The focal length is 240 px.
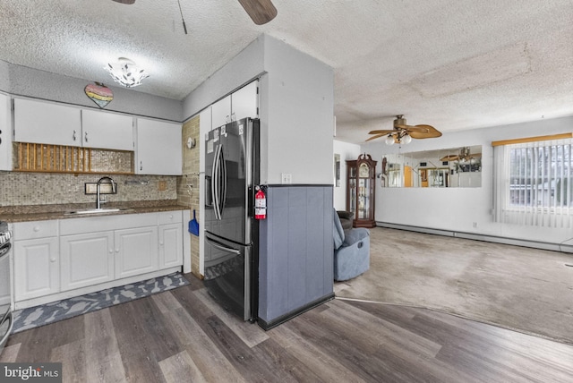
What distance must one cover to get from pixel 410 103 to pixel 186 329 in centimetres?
428

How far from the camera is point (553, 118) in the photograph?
15.3 ft

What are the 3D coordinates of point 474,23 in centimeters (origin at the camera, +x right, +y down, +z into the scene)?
(153, -137, 196)

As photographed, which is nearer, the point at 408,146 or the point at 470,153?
the point at 470,153

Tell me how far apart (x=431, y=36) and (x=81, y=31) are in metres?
3.05

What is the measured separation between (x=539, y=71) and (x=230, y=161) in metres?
3.58

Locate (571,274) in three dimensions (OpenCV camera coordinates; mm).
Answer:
(4073, 1183, 3447)

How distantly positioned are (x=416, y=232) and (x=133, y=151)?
6.64 m

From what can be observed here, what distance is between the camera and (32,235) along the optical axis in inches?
95.6

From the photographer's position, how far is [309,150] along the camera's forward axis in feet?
8.07

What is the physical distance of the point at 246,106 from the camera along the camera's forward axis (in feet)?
7.69

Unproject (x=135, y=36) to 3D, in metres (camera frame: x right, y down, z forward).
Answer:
(-1.33, -1.37, 2.13)

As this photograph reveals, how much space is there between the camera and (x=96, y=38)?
85.4 inches

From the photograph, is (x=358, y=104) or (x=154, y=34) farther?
(x=358, y=104)

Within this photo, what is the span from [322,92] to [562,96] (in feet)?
12.2

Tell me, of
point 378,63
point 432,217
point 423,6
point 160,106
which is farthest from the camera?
point 432,217

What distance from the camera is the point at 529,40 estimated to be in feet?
7.12

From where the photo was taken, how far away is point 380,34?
2109mm

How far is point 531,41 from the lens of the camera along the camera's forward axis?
218 cm

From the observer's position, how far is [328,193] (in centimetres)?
265

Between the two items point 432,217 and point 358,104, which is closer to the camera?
point 358,104

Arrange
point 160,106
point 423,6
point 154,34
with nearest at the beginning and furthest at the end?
1. point 423,6
2. point 154,34
3. point 160,106

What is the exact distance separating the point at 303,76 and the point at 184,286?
279 centimetres
